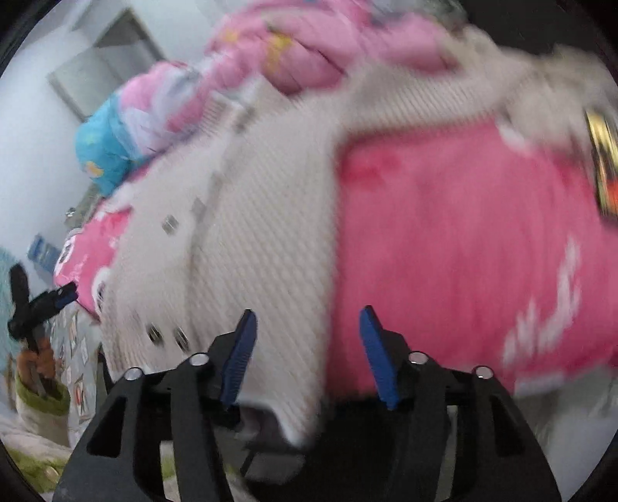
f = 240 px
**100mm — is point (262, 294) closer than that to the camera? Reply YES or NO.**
NO.

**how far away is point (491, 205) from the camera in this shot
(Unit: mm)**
Roughly 189mm.

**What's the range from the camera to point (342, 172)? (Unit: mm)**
Roughly 290mm.

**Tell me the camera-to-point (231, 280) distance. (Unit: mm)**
Roughly 242mm.

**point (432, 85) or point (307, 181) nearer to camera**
Point (307, 181).

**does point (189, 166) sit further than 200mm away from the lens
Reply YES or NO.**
YES.

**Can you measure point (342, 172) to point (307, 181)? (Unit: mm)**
Roughly 55mm.

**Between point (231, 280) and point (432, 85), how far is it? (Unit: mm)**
Roughly 477mm.

